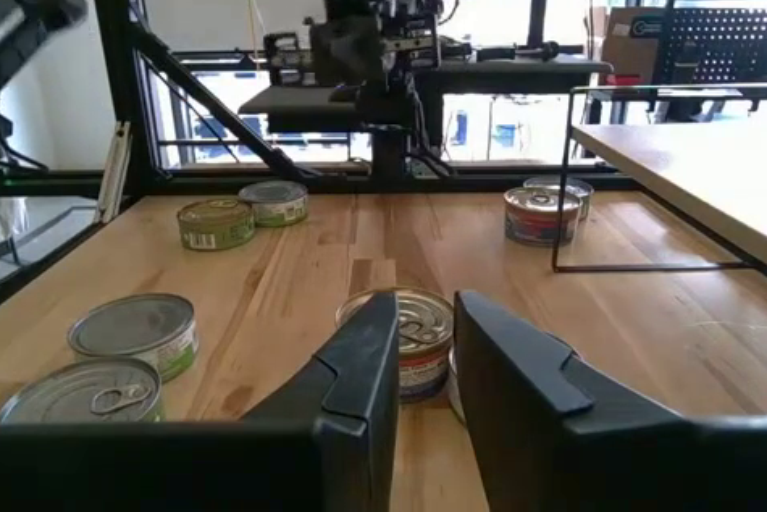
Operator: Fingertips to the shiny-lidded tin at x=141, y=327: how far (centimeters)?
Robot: 33.6 cm
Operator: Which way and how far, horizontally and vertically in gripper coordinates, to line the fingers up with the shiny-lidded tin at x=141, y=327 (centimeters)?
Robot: left 18.9 cm, down 15.0 cm
